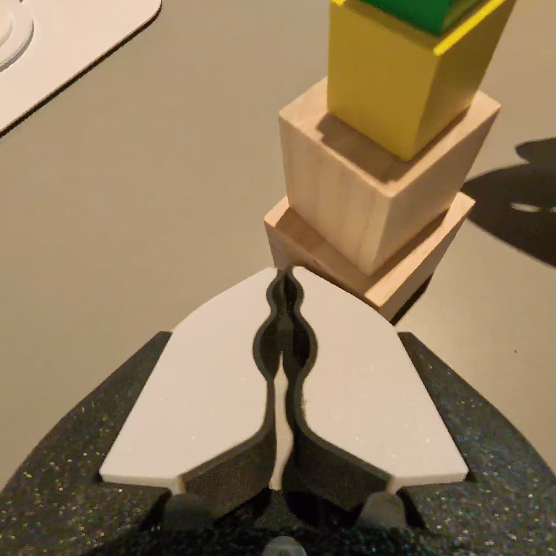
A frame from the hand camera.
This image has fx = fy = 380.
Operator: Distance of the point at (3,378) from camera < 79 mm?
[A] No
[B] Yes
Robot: A
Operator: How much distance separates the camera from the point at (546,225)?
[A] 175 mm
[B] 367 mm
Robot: A
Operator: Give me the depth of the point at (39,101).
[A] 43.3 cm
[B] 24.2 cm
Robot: B
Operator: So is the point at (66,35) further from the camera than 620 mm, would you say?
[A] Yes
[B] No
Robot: B
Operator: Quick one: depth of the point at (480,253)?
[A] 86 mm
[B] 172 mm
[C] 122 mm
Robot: B
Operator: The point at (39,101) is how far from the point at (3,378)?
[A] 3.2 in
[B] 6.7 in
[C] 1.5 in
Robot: B
